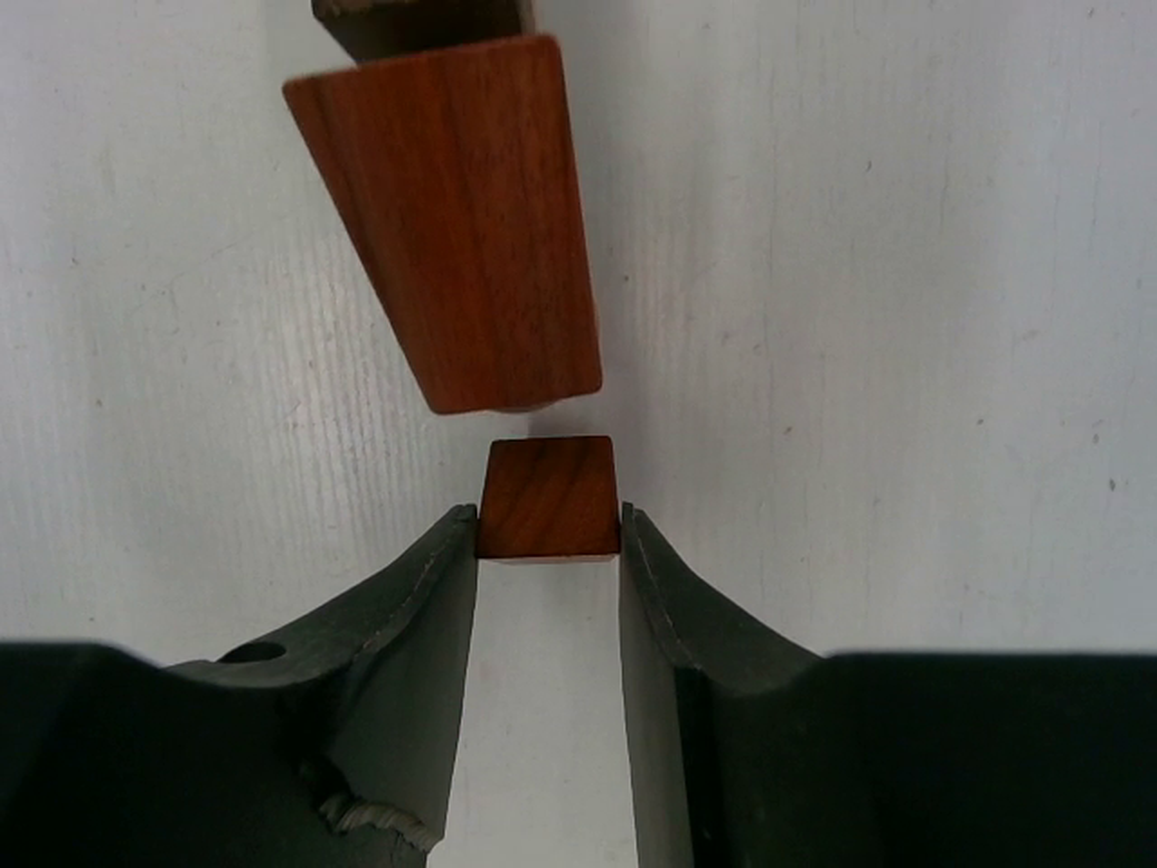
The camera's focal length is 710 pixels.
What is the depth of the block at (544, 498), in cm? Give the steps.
Physical size ≈ 2.9 cm
Endpoints: (483, 501), (616, 496)
Apparent size = sqrt((616 - 483)^2 + (501 - 496)^2) = 133 px
Distance from the camera = focal length * physical size / apparent size = 710 * 2.9 / 133 = 15.5 cm
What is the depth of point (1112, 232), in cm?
19.0
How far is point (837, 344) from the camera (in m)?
0.195
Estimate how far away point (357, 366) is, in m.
0.194
